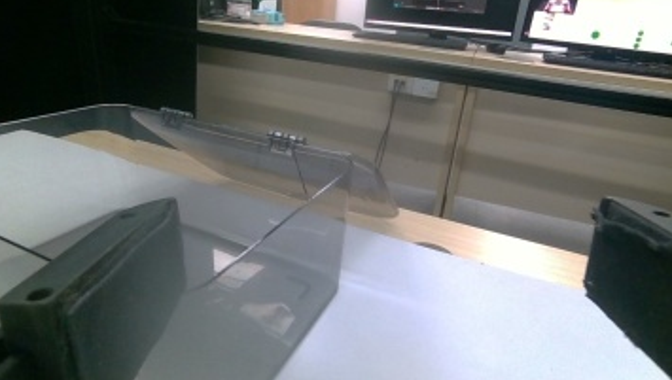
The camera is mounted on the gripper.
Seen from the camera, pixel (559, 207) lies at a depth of 1.39 m.
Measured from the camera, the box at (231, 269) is 0.16 m away.
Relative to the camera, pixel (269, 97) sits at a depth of 1.62 m.
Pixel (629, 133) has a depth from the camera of 1.21 m.
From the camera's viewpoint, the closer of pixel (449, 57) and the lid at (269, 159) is the lid at (269, 159).
